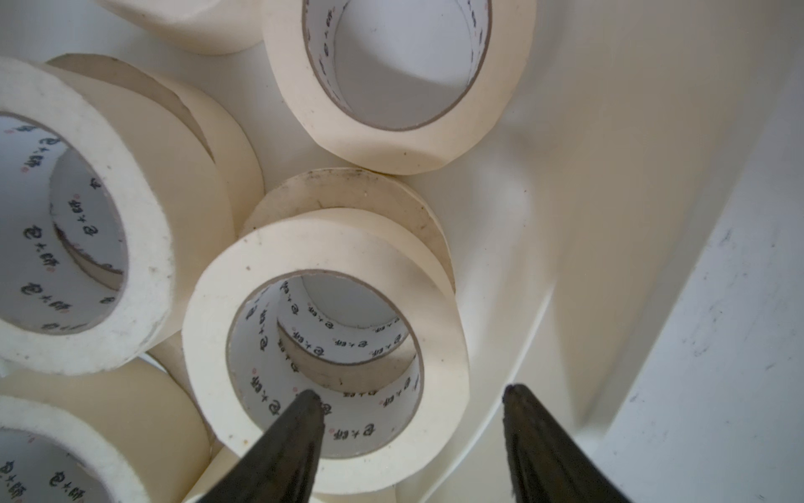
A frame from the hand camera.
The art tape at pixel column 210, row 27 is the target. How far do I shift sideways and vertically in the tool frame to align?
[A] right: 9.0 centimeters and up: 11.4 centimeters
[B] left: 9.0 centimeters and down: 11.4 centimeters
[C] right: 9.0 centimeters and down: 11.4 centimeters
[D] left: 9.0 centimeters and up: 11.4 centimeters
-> [D]
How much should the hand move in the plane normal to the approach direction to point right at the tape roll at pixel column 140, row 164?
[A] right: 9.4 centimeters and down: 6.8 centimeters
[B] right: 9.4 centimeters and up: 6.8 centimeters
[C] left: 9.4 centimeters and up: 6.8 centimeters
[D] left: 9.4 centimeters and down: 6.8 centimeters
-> [C]
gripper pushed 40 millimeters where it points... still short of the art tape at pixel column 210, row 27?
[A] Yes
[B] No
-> [A]
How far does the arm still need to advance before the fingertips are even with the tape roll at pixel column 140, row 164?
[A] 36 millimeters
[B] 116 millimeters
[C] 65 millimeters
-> [A]
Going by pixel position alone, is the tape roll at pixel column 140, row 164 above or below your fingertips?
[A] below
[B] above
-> [B]
